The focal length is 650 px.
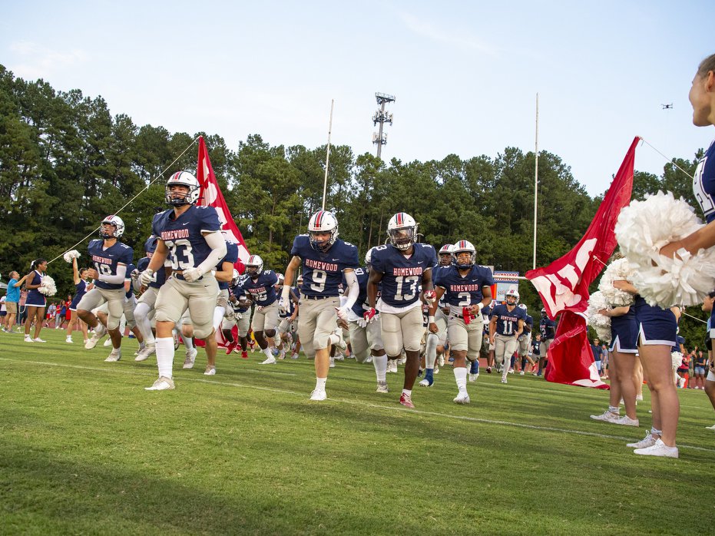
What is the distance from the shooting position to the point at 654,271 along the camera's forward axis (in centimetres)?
316

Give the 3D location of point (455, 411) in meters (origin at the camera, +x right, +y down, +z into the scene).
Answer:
(1.30, 1.92, 8.69)

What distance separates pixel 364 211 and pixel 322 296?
6285 centimetres

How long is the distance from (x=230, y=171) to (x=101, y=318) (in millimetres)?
67706

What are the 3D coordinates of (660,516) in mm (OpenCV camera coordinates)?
(1934, 1584, 4170)

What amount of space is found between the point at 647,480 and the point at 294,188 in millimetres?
62789

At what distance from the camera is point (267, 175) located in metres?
64.5

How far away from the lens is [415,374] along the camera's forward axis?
918cm

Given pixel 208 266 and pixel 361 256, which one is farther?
pixel 361 256

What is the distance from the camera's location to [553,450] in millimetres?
6221

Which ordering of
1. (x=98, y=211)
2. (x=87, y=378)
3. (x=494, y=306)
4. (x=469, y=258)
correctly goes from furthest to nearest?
1. (x=98, y=211)
2. (x=494, y=306)
3. (x=469, y=258)
4. (x=87, y=378)

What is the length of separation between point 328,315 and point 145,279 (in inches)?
97.3

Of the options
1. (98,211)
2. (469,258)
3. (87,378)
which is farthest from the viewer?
(98,211)

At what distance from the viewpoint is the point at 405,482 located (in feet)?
14.3

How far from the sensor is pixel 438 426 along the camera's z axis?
697 centimetres

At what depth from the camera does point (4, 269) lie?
5568 centimetres

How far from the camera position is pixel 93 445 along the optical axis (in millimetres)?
4483

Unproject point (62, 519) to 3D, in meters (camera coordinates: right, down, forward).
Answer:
(-1.39, 1.19, 3.08)

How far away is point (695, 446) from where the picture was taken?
25.4 ft

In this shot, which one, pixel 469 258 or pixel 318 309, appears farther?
pixel 469 258

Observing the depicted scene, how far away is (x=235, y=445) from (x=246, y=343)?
13992 millimetres

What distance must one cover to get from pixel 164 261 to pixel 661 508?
6.88 meters

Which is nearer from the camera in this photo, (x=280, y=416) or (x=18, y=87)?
(x=280, y=416)
